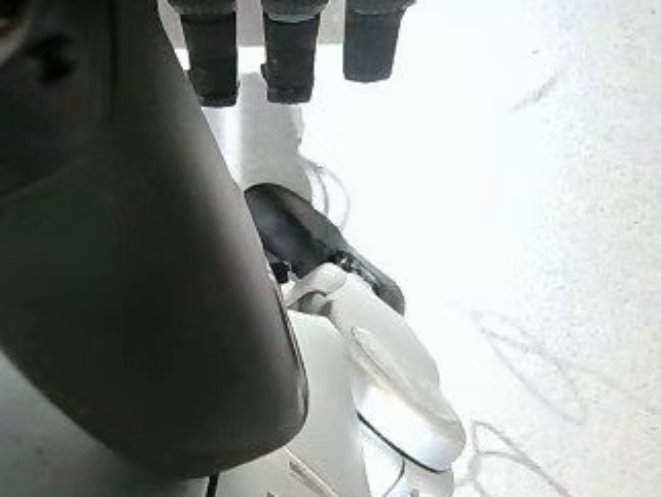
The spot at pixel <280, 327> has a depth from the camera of 0.098 meters.
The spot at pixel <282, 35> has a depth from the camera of 0.144 meters.
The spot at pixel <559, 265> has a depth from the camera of 0.706 meters.
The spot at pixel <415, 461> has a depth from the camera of 0.316 meters.
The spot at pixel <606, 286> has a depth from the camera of 0.709 meters.
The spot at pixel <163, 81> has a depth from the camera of 0.059 meters.
